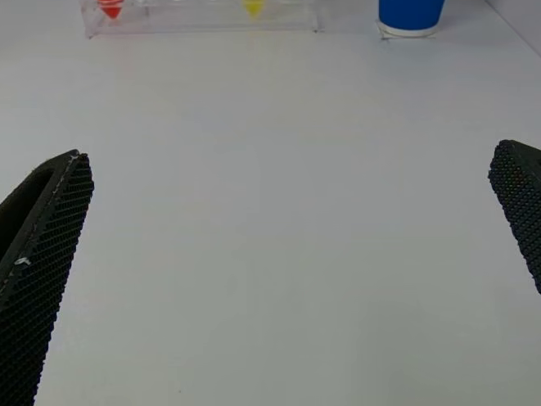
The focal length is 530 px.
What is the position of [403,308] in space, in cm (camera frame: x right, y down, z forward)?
(6.7, 5.3, 27.3)

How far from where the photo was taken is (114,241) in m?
0.31

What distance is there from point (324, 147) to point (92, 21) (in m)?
0.30

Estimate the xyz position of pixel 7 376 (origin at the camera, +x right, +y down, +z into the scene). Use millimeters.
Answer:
(-41, 27, 81)

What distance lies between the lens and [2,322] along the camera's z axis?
80mm

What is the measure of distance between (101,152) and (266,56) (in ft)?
0.64

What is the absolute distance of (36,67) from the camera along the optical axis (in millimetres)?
482

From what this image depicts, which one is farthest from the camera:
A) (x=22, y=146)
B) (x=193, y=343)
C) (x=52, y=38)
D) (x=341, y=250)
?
(x=52, y=38)

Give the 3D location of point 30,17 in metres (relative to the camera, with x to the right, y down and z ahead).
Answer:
(-0.270, -0.208, 0.580)

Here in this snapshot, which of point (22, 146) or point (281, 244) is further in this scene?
point (22, 146)

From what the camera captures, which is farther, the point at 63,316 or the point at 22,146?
the point at 22,146

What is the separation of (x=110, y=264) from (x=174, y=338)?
6.4 centimetres

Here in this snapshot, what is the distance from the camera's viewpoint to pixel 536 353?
25.4 centimetres

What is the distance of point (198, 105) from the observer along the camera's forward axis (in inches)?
16.83

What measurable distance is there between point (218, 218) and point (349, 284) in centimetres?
8.9

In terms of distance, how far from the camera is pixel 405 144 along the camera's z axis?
385mm

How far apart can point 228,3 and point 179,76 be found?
4.68 inches

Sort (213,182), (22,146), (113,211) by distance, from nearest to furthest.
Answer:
1. (113,211)
2. (213,182)
3. (22,146)

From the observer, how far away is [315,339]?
25.9 cm

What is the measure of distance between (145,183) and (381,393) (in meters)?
0.20

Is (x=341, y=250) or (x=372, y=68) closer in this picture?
(x=341, y=250)

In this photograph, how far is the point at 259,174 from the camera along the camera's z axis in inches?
14.11

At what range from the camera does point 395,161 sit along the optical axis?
0.37 metres
